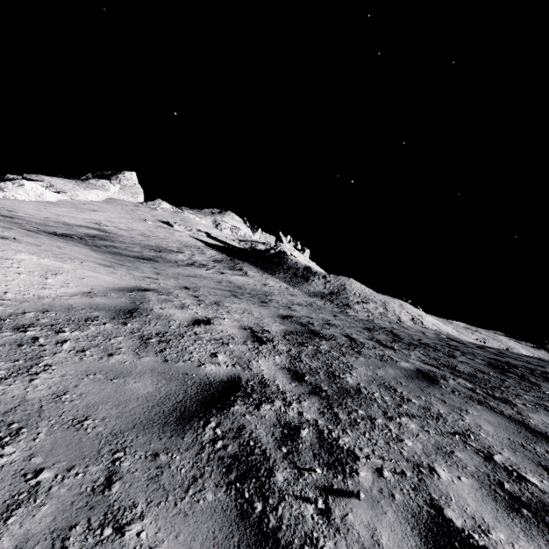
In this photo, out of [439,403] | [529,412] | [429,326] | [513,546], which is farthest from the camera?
[429,326]

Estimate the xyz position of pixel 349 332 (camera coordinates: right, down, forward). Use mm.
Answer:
(2213, 1730, 8238)

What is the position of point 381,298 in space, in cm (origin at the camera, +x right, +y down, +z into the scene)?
(1051, 239, 2732)

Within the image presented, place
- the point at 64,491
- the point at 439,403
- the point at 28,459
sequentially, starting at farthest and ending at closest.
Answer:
the point at 439,403 → the point at 28,459 → the point at 64,491

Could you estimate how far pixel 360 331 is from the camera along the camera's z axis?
370 inches

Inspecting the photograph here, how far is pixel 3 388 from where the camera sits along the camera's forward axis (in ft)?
6.73

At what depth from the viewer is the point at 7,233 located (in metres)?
6.81

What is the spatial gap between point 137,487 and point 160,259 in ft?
61.8

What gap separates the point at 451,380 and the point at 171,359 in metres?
5.03

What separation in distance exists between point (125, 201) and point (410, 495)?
50.4 m

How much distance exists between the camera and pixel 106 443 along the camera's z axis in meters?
1.77

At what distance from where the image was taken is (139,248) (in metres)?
20.9

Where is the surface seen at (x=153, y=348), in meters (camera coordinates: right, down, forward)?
(-1.42, 0.87, 3.28)

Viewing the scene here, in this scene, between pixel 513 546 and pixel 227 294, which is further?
pixel 227 294

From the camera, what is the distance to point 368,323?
44.2 feet

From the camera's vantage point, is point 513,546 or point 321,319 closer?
point 513,546

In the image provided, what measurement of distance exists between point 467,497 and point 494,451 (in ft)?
3.63

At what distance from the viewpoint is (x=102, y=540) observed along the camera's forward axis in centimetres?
124

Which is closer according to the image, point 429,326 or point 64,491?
point 64,491

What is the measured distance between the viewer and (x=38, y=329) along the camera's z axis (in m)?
3.08

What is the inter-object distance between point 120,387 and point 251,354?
75.2 inches

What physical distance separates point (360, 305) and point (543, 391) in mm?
15551

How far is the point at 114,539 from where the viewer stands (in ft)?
4.12
